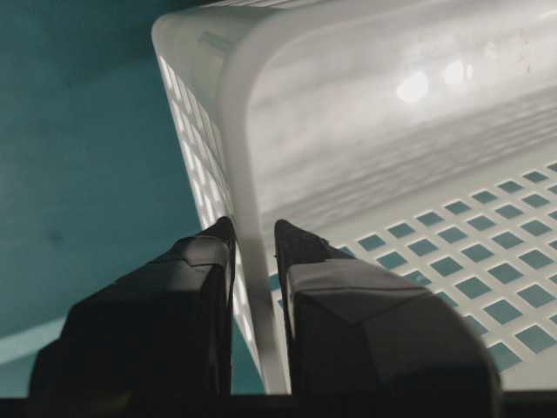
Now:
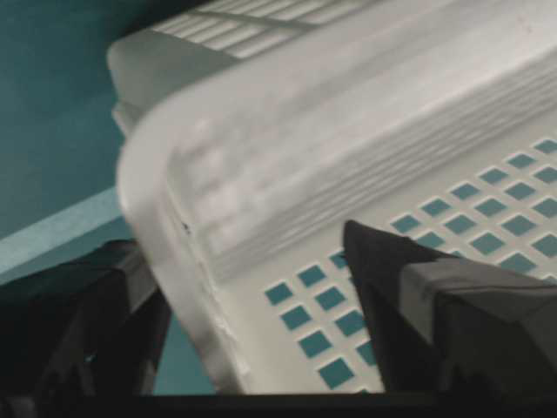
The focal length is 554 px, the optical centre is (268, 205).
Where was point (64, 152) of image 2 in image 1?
[131, 256]
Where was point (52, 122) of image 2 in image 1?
[128, 233]
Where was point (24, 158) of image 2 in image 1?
[101, 258]
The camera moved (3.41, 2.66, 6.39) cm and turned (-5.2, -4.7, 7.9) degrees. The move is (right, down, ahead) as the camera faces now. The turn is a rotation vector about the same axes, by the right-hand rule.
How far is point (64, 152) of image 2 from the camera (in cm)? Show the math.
Match in image 1: (131, 256)
Lens distortion: small
With the camera's turn undone = (131, 256) rotated by (5.2, 4.7, -7.9) degrees = (184, 220)
Disparity in x = 184 - 64 = 120 px
Pixels from centre = 184 - 268 = -84 px
Depth = (focal length × move right - pixels from centre × move ahead) / disparity = (554 × 3.41 - (-84) × 6.39) / 120 = (1889.14 - (-536.76)) / 120 = 2425.9 / 120 = 20.2 cm
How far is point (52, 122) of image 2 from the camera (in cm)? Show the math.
Match in image 1: (128, 233)
Lens distortion: small
With the camera's turn undone = (128, 233) rotated by (5.2, 4.7, -7.9) degrees = (177, 198)
Disparity in x = 177 - 52 = 125 px
Pixels from centre = 177 - 268 = -91 px
Depth = (focal length × move right - pixels from centre × move ahead) / disparity = (554 × 3.41 - (-91) × 6.39) / 125 = (1889.14 - (-581.49)) / 125 = 2470.63 / 125 = 19.8 cm
